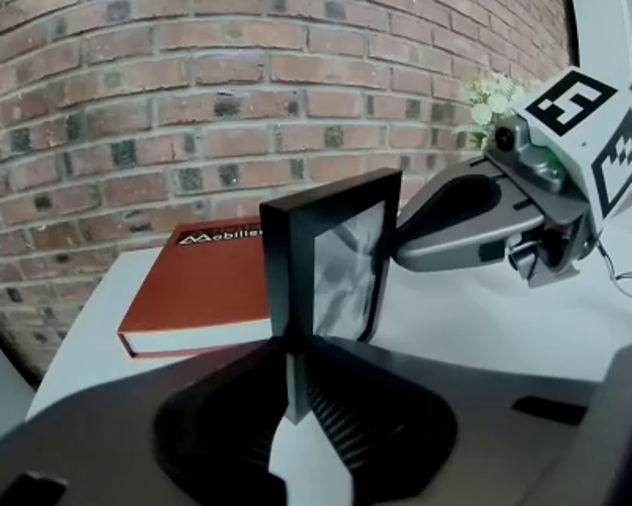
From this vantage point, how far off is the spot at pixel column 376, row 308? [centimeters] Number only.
20.1
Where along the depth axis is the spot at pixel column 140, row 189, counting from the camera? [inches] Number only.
12.5
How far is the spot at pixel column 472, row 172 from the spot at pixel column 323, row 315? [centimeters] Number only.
16.2
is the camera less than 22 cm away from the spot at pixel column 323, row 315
Yes
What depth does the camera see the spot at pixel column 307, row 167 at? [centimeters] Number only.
41.3
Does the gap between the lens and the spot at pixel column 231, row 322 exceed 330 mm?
No
